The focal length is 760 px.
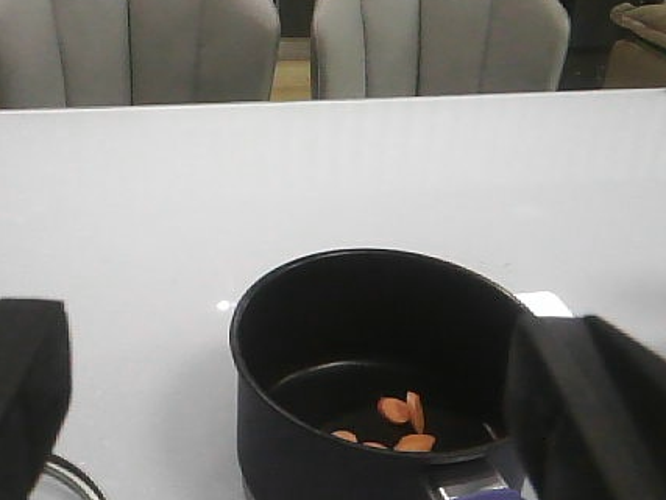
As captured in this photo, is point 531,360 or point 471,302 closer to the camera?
point 531,360

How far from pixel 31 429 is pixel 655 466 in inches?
2.71

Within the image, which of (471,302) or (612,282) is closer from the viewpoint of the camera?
(471,302)

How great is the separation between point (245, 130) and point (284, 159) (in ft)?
0.283

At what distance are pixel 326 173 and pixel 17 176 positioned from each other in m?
0.296

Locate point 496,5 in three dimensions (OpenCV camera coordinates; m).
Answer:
(0.295, -0.441, 1.364)

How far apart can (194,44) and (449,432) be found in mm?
988

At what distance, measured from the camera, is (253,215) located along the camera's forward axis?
0.681 meters

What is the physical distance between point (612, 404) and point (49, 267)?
1.822 feet

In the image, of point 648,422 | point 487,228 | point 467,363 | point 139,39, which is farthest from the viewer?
point 139,39

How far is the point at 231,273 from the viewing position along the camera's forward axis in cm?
59.9

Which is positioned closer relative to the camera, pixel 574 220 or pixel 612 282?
pixel 612 282

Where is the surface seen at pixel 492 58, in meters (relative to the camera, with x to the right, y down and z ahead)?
(0.291, -0.351, 1.391)

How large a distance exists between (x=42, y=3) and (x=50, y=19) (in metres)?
0.027

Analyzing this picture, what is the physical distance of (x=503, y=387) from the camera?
1.492ft

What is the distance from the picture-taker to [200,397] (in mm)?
480

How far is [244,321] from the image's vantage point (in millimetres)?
413

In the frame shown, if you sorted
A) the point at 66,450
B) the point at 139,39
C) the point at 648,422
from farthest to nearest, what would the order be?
the point at 139,39 > the point at 66,450 > the point at 648,422

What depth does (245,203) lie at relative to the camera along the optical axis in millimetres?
699

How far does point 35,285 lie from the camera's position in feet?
1.850

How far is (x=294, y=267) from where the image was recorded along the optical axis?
1.492 ft

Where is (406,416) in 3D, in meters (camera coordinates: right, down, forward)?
(0.043, 0.098, 0.468)

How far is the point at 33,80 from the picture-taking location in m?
1.186
